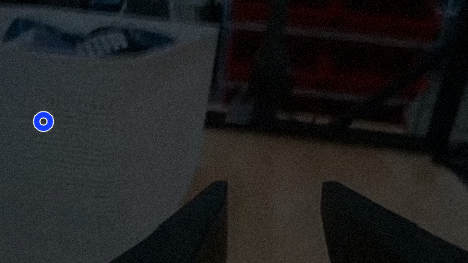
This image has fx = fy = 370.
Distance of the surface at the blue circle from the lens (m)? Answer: 0.214
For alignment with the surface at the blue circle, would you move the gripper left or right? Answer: left
